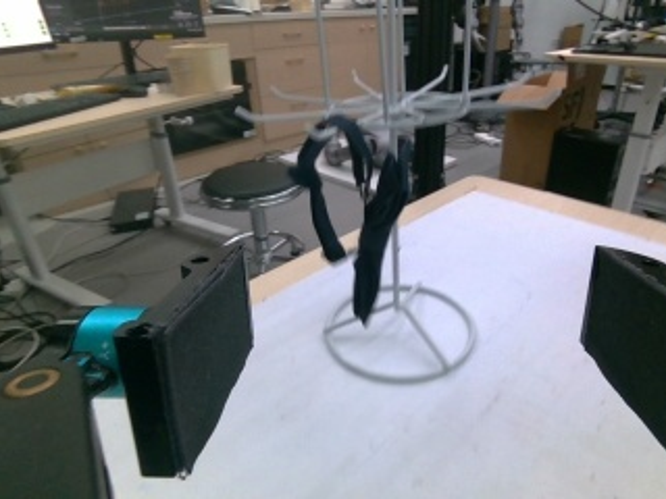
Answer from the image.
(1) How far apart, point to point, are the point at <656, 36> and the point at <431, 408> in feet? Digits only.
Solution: 7.6
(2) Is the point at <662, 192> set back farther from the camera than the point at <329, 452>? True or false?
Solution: true
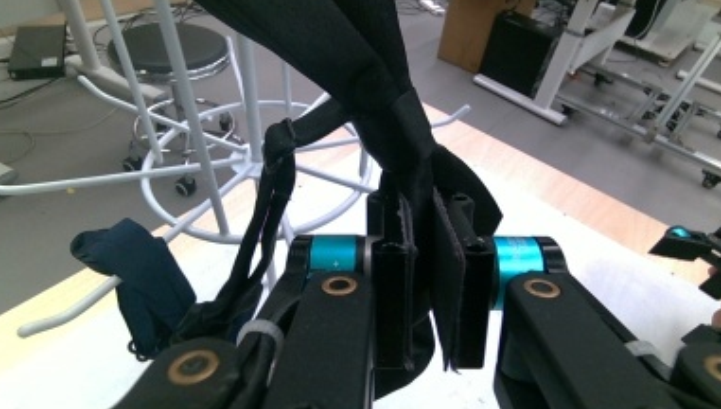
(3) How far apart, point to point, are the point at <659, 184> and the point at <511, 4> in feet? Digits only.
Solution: 3.5
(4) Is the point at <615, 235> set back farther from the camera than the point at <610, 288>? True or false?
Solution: true
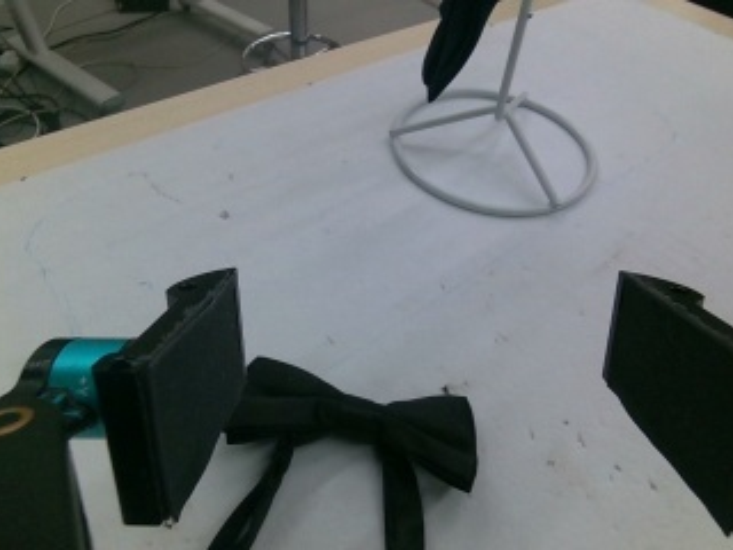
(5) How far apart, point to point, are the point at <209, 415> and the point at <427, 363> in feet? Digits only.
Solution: 0.5
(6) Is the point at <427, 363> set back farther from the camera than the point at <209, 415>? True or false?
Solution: true
